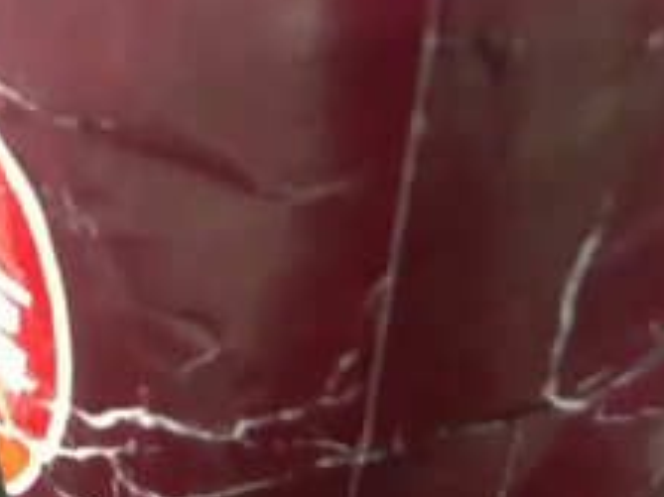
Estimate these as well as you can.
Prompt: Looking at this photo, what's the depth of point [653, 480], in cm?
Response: 6.4 centimeters.

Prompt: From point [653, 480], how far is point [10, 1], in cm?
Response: 4.9 centimeters.

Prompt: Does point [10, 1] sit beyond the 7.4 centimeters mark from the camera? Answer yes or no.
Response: No.

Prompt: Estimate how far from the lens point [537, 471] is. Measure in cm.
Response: 5.8 centimeters.

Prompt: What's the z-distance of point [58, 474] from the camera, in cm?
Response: 5.9 centimeters.

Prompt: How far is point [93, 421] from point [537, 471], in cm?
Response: 2.5 centimeters.

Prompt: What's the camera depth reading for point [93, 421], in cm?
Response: 5.5 centimeters.

